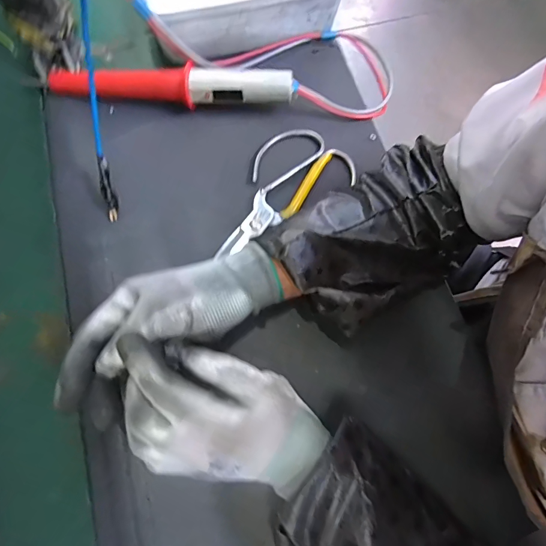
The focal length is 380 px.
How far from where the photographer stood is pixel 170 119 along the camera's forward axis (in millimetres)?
405

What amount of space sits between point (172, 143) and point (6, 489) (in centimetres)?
33.4

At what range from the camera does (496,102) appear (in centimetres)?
25.9

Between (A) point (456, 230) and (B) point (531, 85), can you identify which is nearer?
(B) point (531, 85)

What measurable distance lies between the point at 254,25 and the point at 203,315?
0.335m

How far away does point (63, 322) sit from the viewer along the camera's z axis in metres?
0.333

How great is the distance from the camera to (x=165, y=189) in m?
0.383

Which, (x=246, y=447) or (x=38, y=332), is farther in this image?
(x=38, y=332)

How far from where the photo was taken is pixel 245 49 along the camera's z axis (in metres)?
0.438

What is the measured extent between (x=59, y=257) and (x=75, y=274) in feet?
0.079

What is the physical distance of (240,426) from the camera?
0.230 m

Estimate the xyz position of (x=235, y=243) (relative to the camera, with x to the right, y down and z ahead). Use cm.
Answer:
(-3.5, -2.8, 35.8)

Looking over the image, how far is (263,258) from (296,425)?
0.122 metres

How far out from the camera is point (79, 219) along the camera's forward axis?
368 millimetres

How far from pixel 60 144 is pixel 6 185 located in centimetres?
6.7

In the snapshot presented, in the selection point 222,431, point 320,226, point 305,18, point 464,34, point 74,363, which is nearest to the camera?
point 222,431

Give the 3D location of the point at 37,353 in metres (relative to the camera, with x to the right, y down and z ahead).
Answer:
(-0.200, 0.068, 0.325)

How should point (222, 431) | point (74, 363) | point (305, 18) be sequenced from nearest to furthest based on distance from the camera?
point (222, 431) → point (74, 363) → point (305, 18)

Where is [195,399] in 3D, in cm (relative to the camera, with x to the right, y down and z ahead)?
(-4.6, 7.5, 22.7)

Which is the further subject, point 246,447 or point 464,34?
point 464,34

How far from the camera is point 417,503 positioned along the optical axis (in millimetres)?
260

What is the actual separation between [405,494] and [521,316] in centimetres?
14.1

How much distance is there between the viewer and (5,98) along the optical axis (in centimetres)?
41.2
